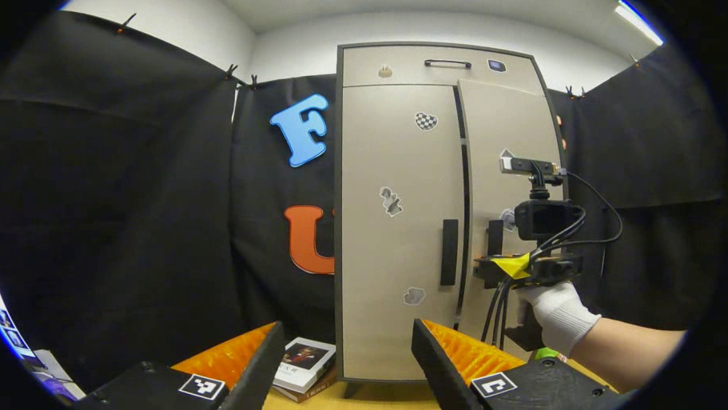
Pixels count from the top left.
Can you tell how much farther the camera is from point (307, 216) than from point (336, 283)? Tell me briefly. Answer: Point (307, 216) is 48 cm farther back.
what is distance of point (291, 237) to the camera
Tell me briefly. Answer: It's 99 cm away.
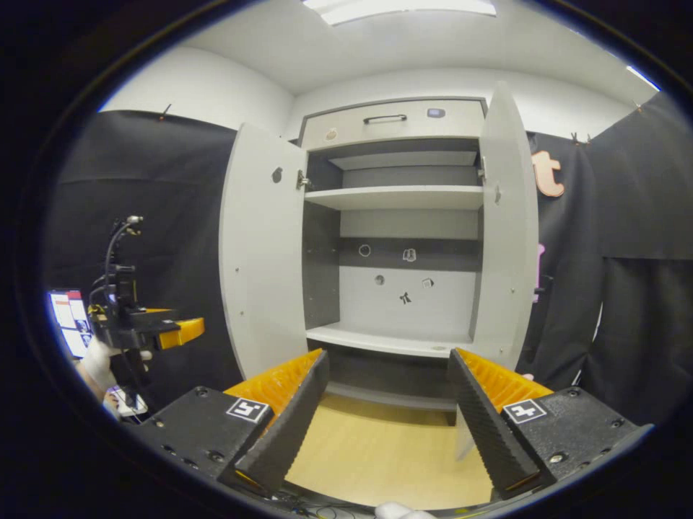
Can you tell how much farther the camera is from point (541, 275) than from point (486, 143)? Tell me briefly. Answer: Point (541, 275) is 11 cm farther back.
what is distance of point (385, 254) to the camera
Tell me briefly. Answer: It's 23 cm away.
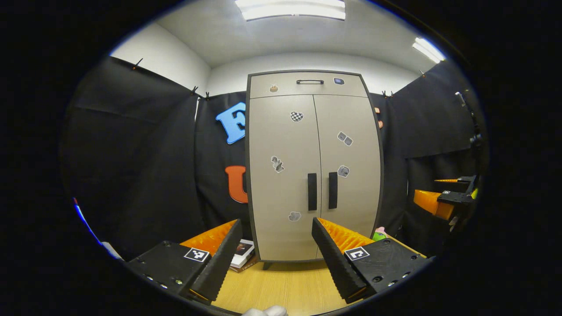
Can you tell how much farther the camera is from point (185, 122) than from point (305, 80)? Tell me briefly. Answer: Point (185, 122) is 31 cm farther back.
what is distance of point (286, 122) to the camera
Tell me briefly. Answer: It's 49 cm away.
